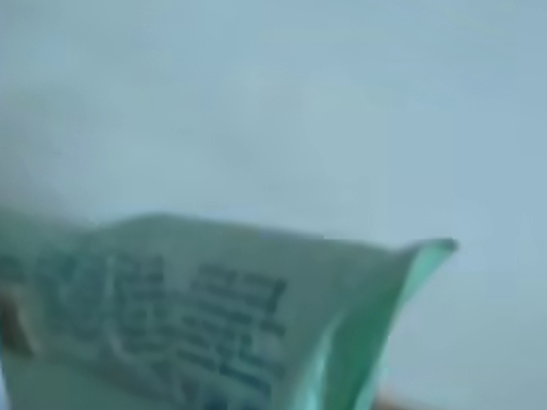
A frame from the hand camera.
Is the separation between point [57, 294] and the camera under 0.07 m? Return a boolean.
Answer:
False
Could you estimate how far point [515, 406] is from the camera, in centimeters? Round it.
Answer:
42 cm.
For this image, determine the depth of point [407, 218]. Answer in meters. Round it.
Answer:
0.32 m.
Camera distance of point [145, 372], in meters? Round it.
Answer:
0.09 m.
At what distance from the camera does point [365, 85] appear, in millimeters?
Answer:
270 mm.
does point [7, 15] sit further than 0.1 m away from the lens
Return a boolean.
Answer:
True
